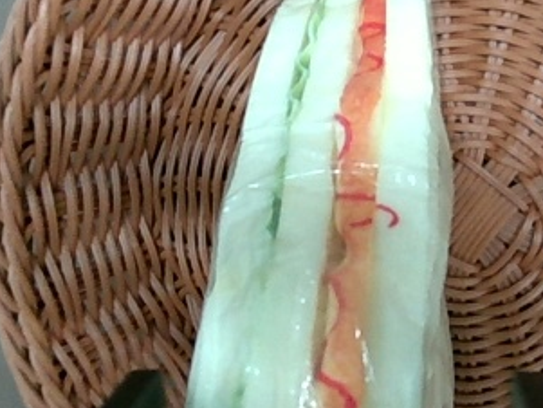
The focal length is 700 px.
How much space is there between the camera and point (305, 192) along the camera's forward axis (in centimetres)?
16.6

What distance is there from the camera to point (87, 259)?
0.24 meters

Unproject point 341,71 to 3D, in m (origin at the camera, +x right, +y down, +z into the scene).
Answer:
(0.019, -0.035, 0.182)

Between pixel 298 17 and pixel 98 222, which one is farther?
pixel 98 222

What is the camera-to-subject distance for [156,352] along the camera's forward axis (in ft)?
0.84

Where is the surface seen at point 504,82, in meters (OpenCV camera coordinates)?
(0.077, -0.041, 0.224)

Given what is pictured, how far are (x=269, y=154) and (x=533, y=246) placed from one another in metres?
0.11

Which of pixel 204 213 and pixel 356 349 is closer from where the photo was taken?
pixel 356 349

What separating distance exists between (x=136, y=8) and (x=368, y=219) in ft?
0.36

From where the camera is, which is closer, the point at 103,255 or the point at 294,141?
the point at 294,141

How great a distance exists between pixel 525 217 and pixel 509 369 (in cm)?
5.5

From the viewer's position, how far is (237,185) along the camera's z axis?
176 millimetres

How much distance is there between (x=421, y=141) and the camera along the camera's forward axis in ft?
0.55

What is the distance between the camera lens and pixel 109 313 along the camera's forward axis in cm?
25.0

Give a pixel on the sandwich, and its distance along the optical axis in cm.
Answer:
[325, 333], 14.6 cm

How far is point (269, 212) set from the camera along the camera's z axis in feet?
0.55

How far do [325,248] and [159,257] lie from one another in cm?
11.6

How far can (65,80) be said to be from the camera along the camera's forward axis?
223mm
